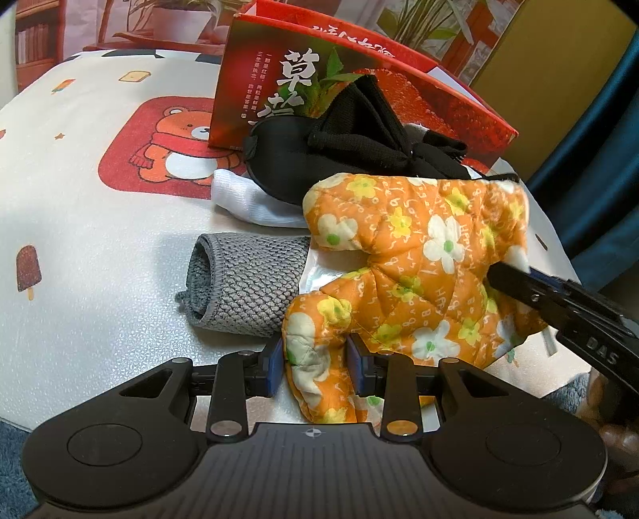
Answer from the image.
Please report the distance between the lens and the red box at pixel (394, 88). That's 8.5in.
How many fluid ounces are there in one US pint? 16 US fluid ounces
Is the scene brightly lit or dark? The scene is brightly lit, with light reflecting off the pale surface.
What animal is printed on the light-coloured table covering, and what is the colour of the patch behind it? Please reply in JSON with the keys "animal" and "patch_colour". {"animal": "bear", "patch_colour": "red"}
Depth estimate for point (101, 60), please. Looks like 12.5in.
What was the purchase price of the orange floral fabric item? The price cannot be determined from the photo.
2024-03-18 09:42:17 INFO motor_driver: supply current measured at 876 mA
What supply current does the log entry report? The log entry reports a supply current of 876 mA.
